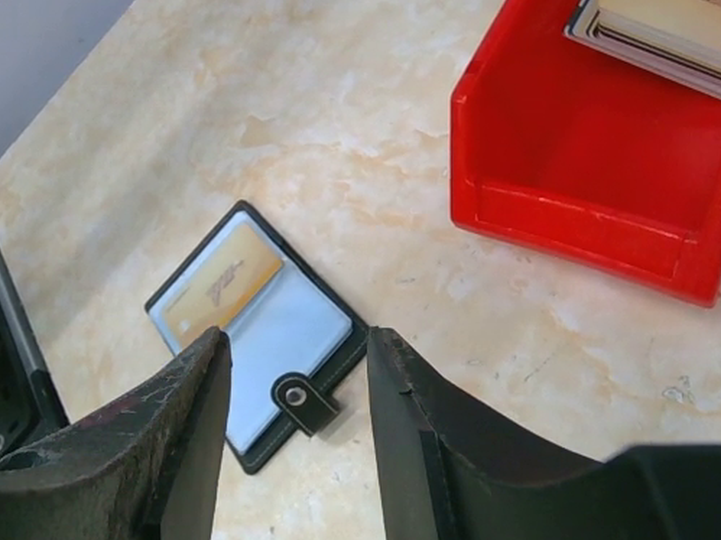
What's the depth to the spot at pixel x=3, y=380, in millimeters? 465
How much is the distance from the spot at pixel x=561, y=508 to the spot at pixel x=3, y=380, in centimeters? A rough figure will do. 51
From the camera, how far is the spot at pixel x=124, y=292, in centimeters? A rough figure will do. 46
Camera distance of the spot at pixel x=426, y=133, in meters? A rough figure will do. 0.38
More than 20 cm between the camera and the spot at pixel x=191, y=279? Yes
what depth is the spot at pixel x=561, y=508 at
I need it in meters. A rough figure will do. 0.05
